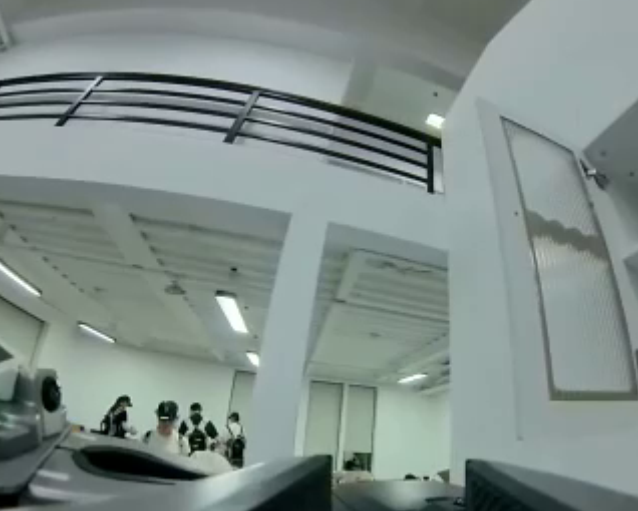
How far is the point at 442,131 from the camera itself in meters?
2.320

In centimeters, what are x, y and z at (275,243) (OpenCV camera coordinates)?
(-34.2, -9.8, 246.8)

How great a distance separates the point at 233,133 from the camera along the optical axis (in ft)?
7.231

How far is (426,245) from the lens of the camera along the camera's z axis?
173.1 centimetres

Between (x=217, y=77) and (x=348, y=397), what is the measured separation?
5407 mm

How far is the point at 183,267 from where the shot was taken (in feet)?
9.747

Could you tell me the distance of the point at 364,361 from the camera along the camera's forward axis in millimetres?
4640

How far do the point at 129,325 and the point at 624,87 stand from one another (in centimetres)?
605.1

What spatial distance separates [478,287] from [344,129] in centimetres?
169.0

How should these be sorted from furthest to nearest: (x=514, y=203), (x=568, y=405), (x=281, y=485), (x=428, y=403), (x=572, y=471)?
(x=428, y=403), (x=572, y=471), (x=514, y=203), (x=568, y=405), (x=281, y=485)

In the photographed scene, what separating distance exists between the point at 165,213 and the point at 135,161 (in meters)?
0.366

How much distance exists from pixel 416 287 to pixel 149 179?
2.143 metres

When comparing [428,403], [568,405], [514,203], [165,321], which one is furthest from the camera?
[428,403]

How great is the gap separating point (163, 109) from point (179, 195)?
110.7cm

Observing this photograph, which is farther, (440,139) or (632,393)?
(440,139)

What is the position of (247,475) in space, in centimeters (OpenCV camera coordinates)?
(-2.3, 5.9, 7.1)

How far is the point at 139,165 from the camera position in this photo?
5.873 feet

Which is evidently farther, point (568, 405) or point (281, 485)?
point (568, 405)

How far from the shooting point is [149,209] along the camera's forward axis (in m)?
1.900

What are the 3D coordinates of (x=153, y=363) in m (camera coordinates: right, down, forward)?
(-3.238, 1.920, 5.430)

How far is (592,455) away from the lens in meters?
0.469

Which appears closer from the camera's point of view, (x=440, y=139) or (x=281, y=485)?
(x=281, y=485)

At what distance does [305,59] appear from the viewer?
3.206 meters
